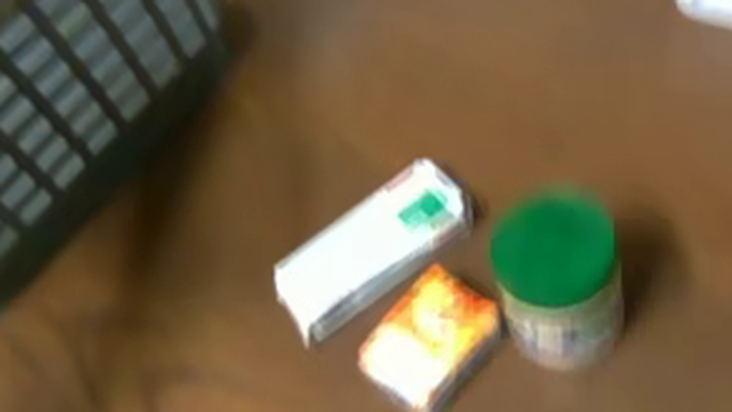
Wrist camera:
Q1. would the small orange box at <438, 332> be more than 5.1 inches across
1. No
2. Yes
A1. 1.

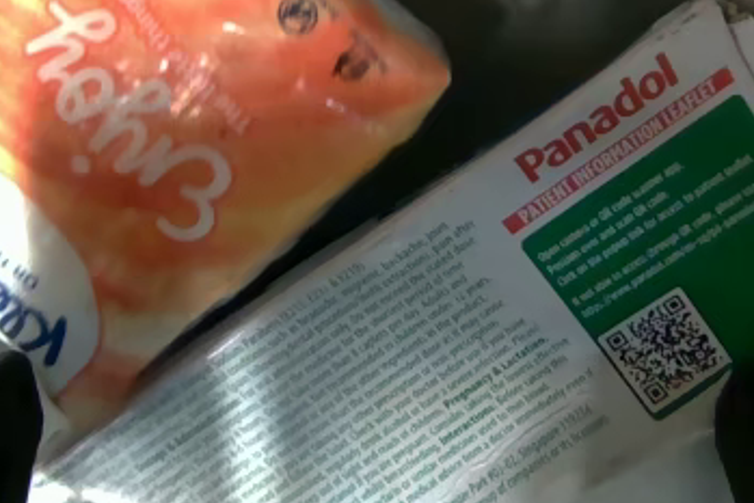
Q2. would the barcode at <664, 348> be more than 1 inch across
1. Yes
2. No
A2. 2.

